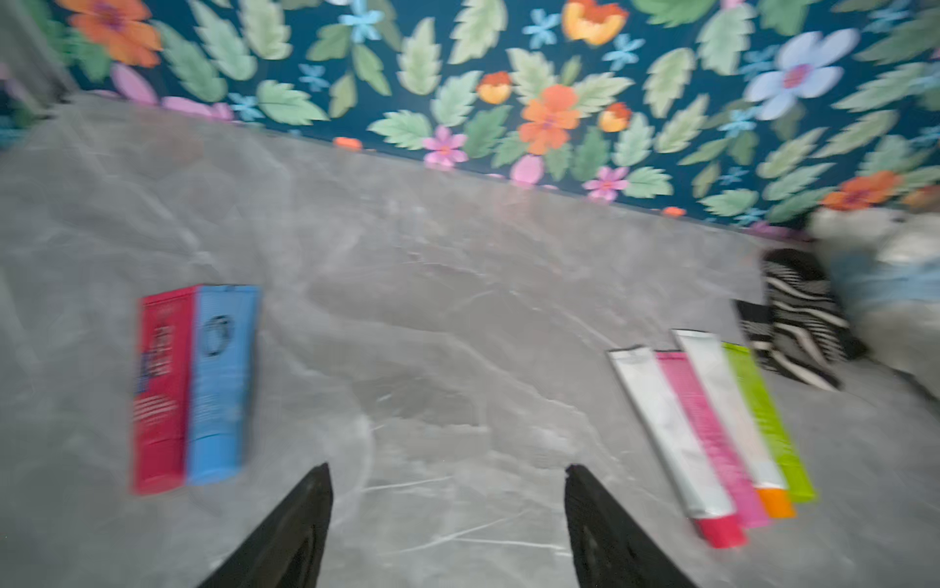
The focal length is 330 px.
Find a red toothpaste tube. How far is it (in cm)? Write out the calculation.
Location: (161, 397)
Endpoints: (156, 493), (168, 292)
Size in pixels = sqrt((168 - 156)**2 + (493 - 292)**2) = 201 px
Real size ~ 14.6 cm
Depth = focal length * real size / size in pixels = 330 * 14.6 / 201 = 24.0 cm
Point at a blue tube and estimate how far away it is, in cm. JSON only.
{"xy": [226, 305], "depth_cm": 27.2}
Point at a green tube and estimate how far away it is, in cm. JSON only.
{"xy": [752, 386], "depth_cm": 34.6}
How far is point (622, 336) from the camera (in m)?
0.358
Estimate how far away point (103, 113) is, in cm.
36.3
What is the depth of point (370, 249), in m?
0.346
